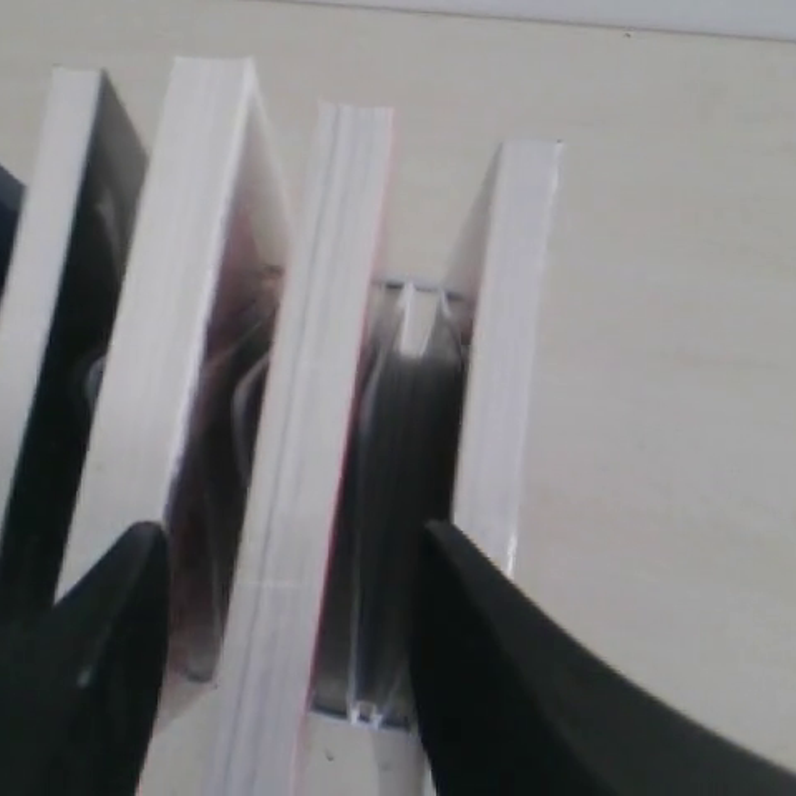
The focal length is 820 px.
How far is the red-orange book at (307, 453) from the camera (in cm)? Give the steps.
Actual size ≈ 1.7 cm
Edges: (258, 446), (343, 459)
Size in pixels = √((343 - 258)² + (459 - 446)²) = 86 px
Distance = focal length × actual size / size in pixels = 820 × 1.7 / 86 = 16.2 cm
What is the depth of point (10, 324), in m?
0.17
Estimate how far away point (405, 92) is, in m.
0.41
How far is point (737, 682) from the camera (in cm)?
32.1
